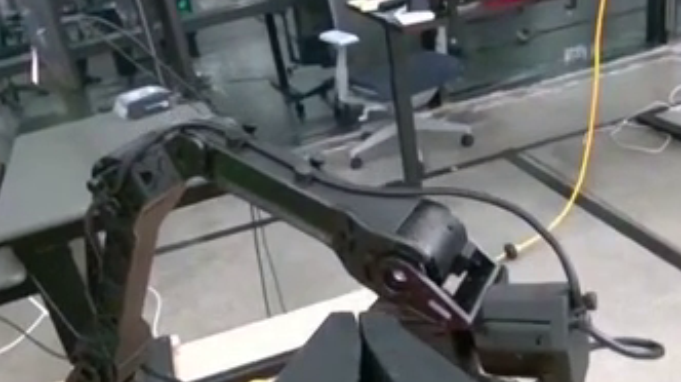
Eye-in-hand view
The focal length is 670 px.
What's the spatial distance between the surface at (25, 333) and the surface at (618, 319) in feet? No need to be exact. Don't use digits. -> Seven feet
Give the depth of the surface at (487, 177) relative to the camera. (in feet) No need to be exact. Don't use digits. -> Eleven feet
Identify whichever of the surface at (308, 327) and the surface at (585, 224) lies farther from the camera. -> The surface at (585, 224)
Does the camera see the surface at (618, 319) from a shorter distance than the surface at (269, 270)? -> Yes
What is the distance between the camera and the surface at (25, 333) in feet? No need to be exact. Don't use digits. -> Eight feet
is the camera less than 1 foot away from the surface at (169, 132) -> No
